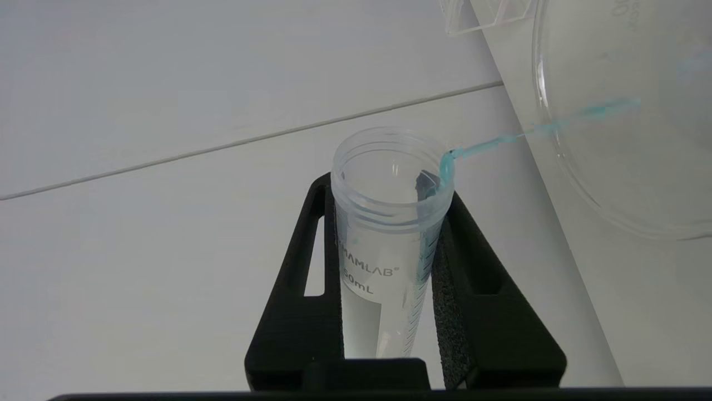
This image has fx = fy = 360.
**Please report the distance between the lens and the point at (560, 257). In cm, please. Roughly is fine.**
33 centimeters

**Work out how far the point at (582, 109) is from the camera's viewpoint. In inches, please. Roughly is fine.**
5 inches

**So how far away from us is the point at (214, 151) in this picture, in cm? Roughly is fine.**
42 centimeters

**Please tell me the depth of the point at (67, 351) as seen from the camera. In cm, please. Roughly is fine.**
37 centimeters

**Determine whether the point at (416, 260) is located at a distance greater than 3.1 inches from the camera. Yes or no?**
yes

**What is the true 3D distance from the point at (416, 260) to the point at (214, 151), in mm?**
369 millimeters

